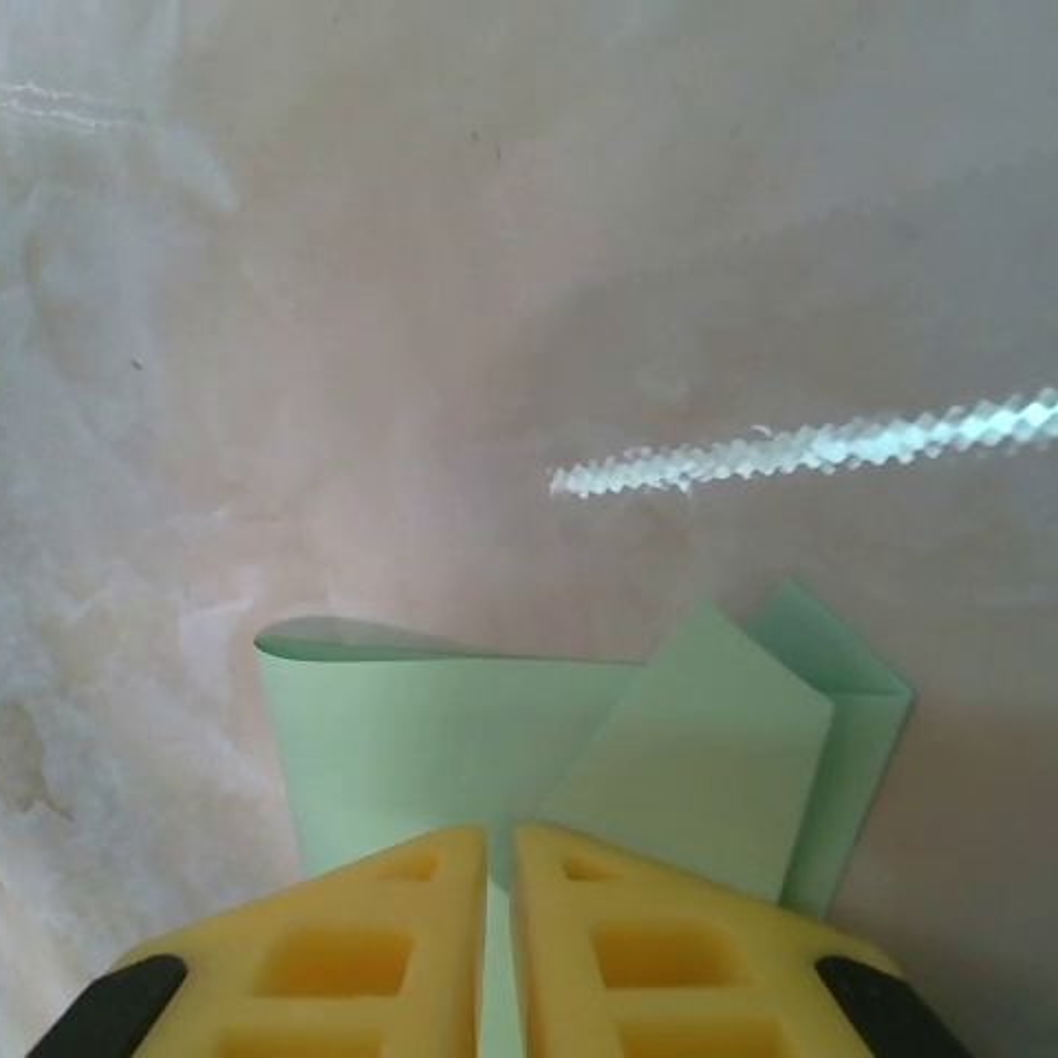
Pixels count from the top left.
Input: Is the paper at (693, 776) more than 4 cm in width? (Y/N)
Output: N.
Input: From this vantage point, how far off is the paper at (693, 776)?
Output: 7.7 cm.
